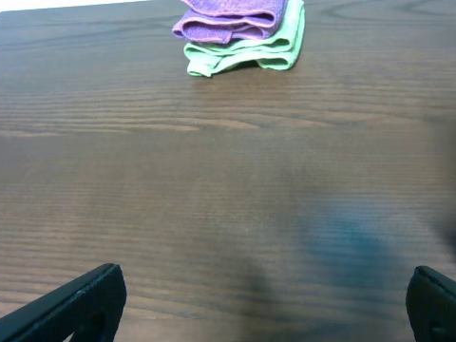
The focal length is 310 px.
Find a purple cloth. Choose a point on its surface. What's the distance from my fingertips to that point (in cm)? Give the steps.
Where the fingertips would meet: at (259, 280), depth ≈ 9.5 cm
Purple cloth: at (218, 20), depth ≈ 34.6 cm
Forward = object depth - fingertip depth = 34.6 - 9.5 = 25.1 cm
Right of the fingertips ≈ -4.8 cm
Down from the fingertips ≈ -20.4 cm
Distance = √(forward² + right² + down²) = √(25.1² + (-4.8)² + (-20.4)²) = 32.7 cm
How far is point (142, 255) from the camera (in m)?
0.234
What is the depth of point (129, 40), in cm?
46.1
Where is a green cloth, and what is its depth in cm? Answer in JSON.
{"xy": [274, 51], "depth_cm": 36.1}
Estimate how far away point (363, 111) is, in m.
0.314
